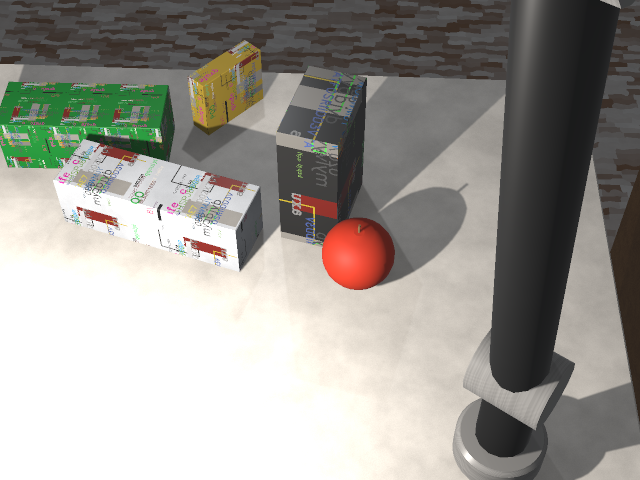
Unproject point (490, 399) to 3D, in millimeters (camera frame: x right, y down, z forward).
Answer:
(139, 130, 819)

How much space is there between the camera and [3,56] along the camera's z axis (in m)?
2.43

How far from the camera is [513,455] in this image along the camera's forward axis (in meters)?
0.89

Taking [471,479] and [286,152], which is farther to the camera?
[286,152]

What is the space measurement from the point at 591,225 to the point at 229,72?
445 mm

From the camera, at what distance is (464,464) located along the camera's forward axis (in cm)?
89.9

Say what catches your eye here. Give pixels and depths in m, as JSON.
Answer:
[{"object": "box", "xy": [320, 154], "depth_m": 0.977}]

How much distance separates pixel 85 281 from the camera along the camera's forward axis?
1.06 m

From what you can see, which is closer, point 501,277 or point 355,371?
point 501,277

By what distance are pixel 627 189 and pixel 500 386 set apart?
1453 millimetres

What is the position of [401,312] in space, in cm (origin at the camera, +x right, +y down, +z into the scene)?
(8.4, 7.5, 103.1)

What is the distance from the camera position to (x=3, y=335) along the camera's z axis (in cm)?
101.4

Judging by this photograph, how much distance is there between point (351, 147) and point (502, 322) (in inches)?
14.56

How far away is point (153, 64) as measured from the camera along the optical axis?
2.41 meters

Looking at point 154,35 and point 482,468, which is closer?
point 482,468

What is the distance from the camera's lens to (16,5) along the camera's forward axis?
100.53 inches

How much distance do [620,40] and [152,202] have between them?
1748 millimetres

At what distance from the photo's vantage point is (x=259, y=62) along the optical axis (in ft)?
3.91
